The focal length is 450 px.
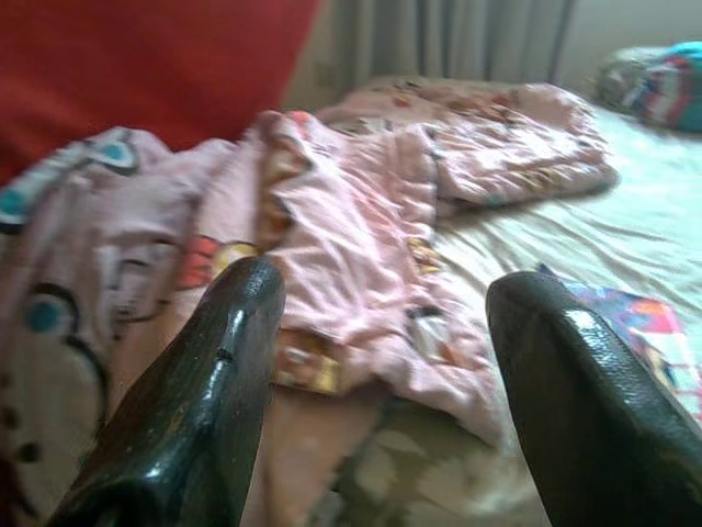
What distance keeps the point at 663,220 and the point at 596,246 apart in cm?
18.1

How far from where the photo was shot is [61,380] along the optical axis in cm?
36.7

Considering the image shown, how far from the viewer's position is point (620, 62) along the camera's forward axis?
1260mm

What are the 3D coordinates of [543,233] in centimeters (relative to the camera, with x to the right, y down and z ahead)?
(27.2, -4.2, 62.4)

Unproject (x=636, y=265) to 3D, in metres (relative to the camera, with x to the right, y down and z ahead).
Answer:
(0.371, 0.002, 0.571)

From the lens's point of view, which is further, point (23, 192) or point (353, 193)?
point (353, 193)

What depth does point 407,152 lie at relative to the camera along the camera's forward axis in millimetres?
618

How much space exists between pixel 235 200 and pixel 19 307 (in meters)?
0.204

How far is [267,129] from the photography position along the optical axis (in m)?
0.539

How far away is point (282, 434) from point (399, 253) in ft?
0.800

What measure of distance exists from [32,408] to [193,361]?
0.411 metres

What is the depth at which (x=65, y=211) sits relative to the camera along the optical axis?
401 mm

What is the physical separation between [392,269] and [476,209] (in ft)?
0.867

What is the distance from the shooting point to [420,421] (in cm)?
34.6

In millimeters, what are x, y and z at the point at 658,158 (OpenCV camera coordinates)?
(643, -219, 918)

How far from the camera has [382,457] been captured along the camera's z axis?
1.118 ft

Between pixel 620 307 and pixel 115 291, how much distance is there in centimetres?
50.9

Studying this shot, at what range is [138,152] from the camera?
0.489m

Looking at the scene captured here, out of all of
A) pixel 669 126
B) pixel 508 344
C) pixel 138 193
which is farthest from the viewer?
pixel 669 126

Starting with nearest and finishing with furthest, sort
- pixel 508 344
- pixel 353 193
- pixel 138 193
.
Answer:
pixel 508 344
pixel 138 193
pixel 353 193

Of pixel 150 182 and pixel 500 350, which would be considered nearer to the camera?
pixel 500 350

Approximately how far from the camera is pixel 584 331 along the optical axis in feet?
0.220

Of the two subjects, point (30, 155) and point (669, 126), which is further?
point (669, 126)
